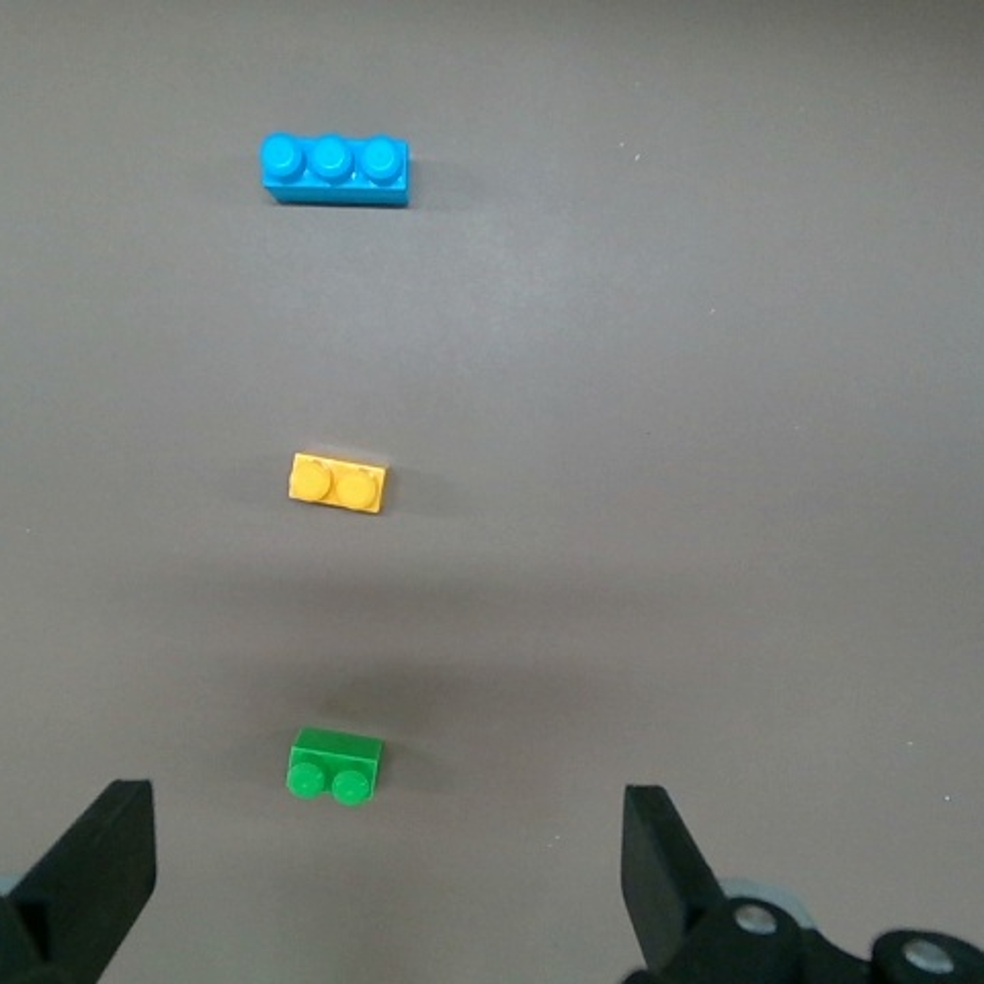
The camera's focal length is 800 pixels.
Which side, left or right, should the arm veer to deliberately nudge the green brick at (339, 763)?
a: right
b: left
b: left
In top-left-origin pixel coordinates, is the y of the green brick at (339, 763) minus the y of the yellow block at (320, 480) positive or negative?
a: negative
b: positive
b: positive
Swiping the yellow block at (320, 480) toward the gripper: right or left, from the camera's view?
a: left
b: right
b: right
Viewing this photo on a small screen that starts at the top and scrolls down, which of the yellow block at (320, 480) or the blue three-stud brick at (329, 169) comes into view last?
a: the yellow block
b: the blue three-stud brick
a: the yellow block
